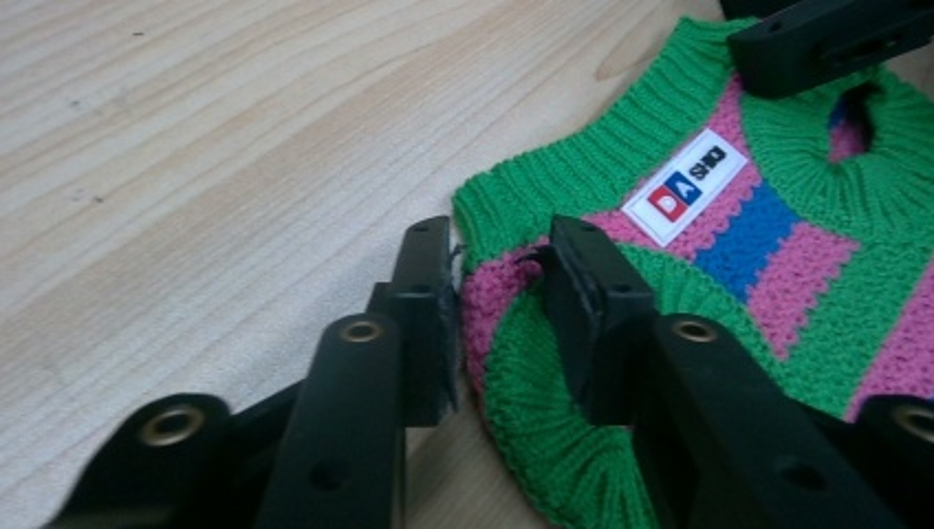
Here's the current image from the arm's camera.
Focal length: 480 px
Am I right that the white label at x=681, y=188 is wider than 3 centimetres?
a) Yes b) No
b
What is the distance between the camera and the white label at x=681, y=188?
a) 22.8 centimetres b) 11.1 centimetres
b
